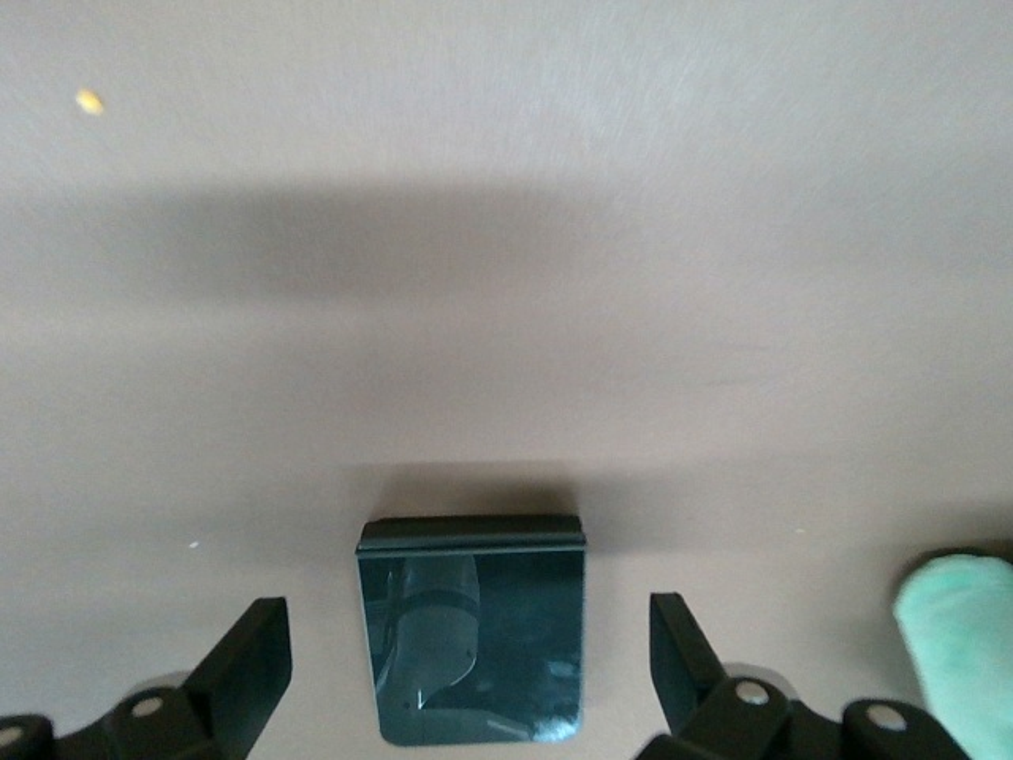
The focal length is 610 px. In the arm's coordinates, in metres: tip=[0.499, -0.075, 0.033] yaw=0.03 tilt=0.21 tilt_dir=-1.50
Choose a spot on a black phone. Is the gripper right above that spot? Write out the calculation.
Black phone: at (472, 626)
Where the gripper would land: (472, 560)
Offset right in the picture ~ -0.001 m
Offset up in the picture ~ -0.024 m
Picture right, in the arm's axes = (cos(yaw), sin(yaw)) = (cos(0.03), sin(0.03)) = (1.000, 0.030)
Picture up, in the arm's axes = (-sin(yaw), cos(yaw)) = (-0.030, 1.000)
Move = offset right * picture right + offset up * picture up = -0.001 * (1.000, 0.030) + (-0.024) * (-0.030, 1.000) = (0.000, -0.024) m
New position = tip + move = (0.499, -0.075) + (0.000, -0.024) = (0.499, -0.099) m
Distance to move = sqrt(0.000**2 + (-0.024)**2) = 0.024 m
Lined up (within 0.02 m)? 0.024 >= 0.02, so no
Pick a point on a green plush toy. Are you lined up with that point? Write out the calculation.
Green plush toy: at (958, 649)
Where the gripper would land: (472, 560)
Offset right in the picture ~ 0.145 m
Offset up in the picture ~ -0.027 m
Picture right, in the arm's axes = (cos(yaw), sin(yaw)) = (cos(0.03), sin(0.03)) = (1.000, 0.030)
Picture up, in the arm's axes = (-sin(yaw), cos(yaw)) = (-0.030, 1.000)
Move = offset right * picture right + offset up * picture up = 0.145 * (1.000, 0.030) + (-0.027) * (-0.030, 1.000) = (0.146, -0.023) m
New position = tip + move = (0.499, -0.075) + (0.146, -0.023) = (0.645, -0.098) m
Distance to move = sqrt(0.146**2 + (-0.023)**2) = 0.148 m
Lined up (within 0.02 m)? 0.148 >= 0.02, so no
